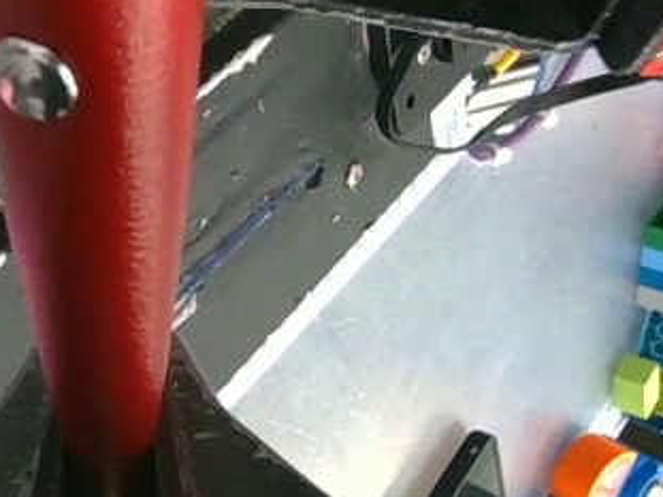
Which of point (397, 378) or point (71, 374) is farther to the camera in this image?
point (397, 378)

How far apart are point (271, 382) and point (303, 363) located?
22 mm

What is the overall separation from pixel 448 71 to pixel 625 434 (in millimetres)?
571

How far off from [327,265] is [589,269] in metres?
0.332

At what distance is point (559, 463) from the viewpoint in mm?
755

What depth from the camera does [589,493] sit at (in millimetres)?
732

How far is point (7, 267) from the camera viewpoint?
250mm

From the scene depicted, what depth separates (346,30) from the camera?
1.164 feet

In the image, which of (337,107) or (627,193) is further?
(627,193)

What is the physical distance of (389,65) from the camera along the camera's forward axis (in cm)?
37.3

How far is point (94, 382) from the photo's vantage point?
0.086m

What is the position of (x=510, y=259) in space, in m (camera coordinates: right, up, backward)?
(0.096, -0.006, -0.554)

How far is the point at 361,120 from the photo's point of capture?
38.0cm

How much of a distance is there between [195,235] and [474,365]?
28.3 centimetres

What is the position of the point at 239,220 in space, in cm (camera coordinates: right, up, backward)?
(-3.4, 1.0, -33.4)

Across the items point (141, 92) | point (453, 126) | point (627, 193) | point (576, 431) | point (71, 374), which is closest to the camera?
point (141, 92)

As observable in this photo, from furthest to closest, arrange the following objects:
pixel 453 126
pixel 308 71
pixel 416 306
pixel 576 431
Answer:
pixel 576 431 → pixel 416 306 → pixel 453 126 → pixel 308 71

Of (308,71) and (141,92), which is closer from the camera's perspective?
(141,92)

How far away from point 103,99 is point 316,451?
38.4 centimetres

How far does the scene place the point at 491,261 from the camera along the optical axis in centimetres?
53.3

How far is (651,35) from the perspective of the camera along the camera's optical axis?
0.514 ft

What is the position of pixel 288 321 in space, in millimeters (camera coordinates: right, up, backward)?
(-19, -29, -379)

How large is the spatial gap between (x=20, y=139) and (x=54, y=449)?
4.2cm
